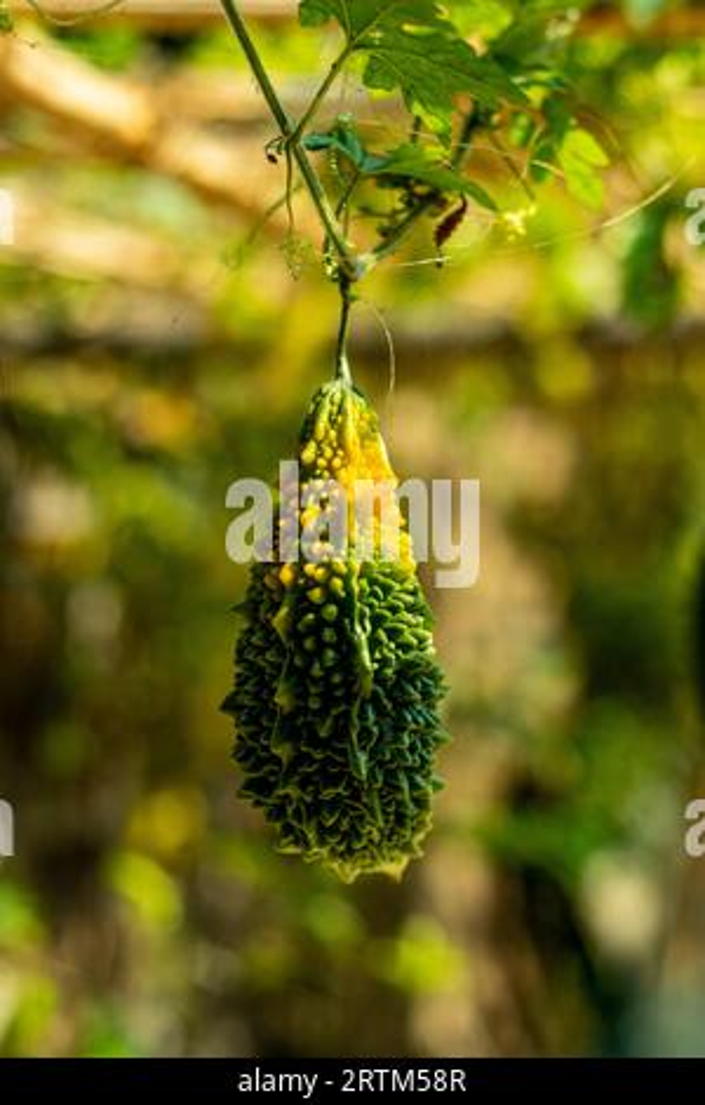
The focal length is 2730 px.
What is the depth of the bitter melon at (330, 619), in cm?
69.4
